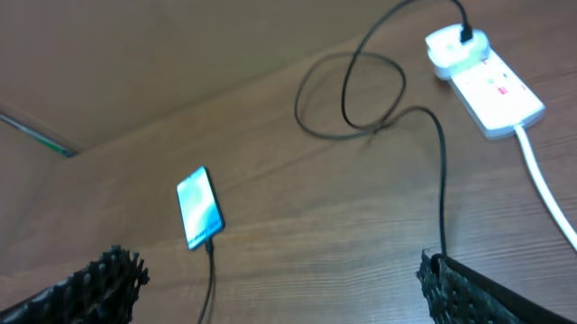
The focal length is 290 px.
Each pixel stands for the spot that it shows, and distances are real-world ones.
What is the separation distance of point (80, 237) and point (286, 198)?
53.8cm

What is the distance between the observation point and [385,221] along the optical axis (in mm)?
366

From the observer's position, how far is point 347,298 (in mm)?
339

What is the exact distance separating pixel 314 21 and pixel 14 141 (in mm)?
993

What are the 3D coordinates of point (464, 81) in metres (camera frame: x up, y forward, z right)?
(0.107, 0.389, 0.240)

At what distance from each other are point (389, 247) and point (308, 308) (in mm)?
122

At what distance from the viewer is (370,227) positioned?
14.61 inches

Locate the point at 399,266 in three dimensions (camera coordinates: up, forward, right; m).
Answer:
(-0.121, 0.331, 0.130)

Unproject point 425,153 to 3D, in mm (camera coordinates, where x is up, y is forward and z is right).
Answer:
(10, 391, 187)

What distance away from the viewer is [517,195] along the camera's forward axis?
1.030ft

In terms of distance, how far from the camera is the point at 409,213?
358 millimetres

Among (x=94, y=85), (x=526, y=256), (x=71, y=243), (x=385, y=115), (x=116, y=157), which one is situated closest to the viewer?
(x=526, y=256)

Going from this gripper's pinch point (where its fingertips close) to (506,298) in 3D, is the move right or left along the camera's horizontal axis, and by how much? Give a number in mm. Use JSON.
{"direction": "right", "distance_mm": 50}

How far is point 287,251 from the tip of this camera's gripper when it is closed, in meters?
0.326

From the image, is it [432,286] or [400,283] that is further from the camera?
[400,283]

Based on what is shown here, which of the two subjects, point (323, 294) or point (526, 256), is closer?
point (526, 256)

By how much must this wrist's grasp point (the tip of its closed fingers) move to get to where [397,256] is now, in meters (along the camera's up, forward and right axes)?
(-0.076, 0.244, 0.130)

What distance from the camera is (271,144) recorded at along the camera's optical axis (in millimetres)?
540

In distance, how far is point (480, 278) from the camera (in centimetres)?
7.5

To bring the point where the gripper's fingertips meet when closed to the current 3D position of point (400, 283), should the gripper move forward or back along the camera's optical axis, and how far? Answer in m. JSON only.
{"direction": "forward", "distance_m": 0.227}

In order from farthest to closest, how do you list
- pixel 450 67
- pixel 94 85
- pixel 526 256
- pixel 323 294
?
pixel 94 85 → pixel 450 67 → pixel 323 294 → pixel 526 256

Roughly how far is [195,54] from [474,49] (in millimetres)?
531

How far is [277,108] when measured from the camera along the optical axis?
1.938 ft

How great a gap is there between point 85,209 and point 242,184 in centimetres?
49.1

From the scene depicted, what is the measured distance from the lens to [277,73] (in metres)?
0.657

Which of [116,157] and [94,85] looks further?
[116,157]
